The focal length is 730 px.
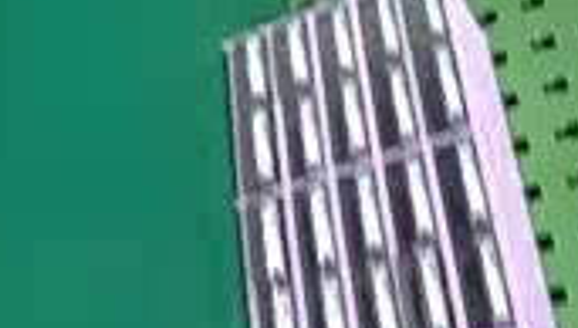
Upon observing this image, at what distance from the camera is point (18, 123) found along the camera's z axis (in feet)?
1.487

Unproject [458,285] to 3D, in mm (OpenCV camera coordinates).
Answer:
(124, 89, 520)

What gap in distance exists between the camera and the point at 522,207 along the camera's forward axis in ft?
2.064

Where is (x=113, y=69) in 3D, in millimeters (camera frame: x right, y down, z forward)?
(-125, -68, 549)

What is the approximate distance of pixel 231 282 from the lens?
1.969 ft

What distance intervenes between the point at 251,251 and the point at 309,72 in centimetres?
16.4

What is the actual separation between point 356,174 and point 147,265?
18.2cm

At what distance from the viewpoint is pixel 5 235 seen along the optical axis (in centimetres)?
41.8

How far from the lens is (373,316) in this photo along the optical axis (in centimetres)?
54.3

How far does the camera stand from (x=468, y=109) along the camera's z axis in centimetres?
55.6

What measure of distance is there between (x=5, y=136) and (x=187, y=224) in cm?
16.7

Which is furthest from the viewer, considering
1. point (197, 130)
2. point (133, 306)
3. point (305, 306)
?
point (197, 130)

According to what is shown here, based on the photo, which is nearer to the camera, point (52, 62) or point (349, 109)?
point (52, 62)

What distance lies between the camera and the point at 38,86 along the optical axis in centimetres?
47.9

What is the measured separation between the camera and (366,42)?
626mm

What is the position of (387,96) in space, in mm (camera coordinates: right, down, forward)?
(82, -55, 600)

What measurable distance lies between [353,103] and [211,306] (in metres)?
0.202

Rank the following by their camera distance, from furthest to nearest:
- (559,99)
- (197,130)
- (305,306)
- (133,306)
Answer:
(559,99), (197,130), (305,306), (133,306)

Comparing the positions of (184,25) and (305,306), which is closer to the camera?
(305,306)

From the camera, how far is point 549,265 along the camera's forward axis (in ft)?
2.095

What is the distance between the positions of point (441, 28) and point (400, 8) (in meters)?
0.044

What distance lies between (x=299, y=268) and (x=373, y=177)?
0.094 metres
